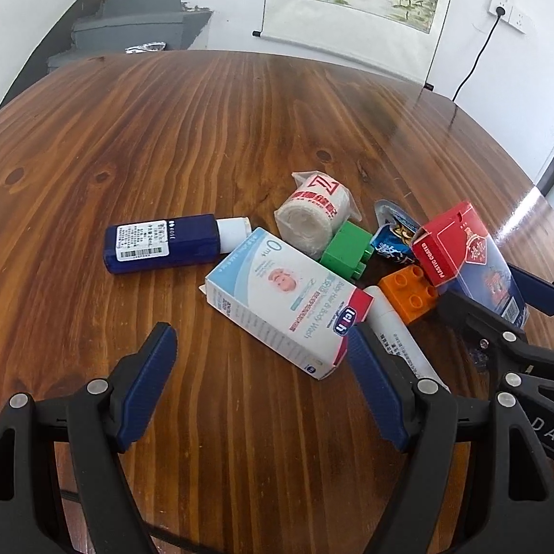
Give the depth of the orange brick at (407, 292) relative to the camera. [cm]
15.2 cm

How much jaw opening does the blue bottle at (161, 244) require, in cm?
2.7 cm

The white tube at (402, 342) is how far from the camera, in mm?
134 mm

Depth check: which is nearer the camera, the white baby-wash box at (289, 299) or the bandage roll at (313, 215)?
the white baby-wash box

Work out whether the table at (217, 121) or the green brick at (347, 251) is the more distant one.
the table

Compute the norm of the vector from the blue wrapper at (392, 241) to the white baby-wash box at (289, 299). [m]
0.086 m

